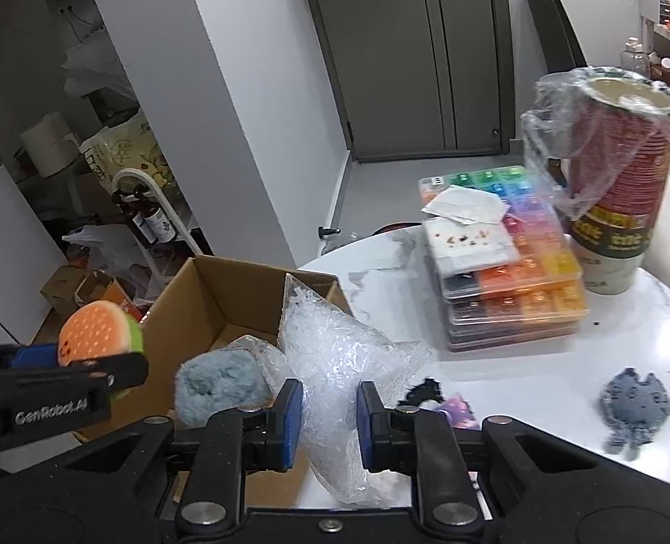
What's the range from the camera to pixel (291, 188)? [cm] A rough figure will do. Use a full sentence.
In this image, the depth of pixel (291, 188) is roughly 127 centimeters.
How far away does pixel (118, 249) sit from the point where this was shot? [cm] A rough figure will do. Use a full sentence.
The picture puts pixel (118, 249) at a depth of 140 centimeters.
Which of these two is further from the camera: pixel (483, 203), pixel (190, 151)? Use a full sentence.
Between pixel (190, 151) and pixel (483, 203), the one that lies farther from the camera is pixel (190, 151).
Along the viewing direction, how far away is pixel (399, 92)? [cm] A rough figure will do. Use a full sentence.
Along the camera's viewing axis, pixel (399, 92) is 177 centimeters out.
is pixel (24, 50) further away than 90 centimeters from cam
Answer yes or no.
yes
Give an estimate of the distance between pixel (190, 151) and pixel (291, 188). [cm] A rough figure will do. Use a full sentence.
The estimated distance from pixel (291, 188) to pixel (190, 151) is 34 centimeters.
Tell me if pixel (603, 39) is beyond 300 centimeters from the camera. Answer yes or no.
no
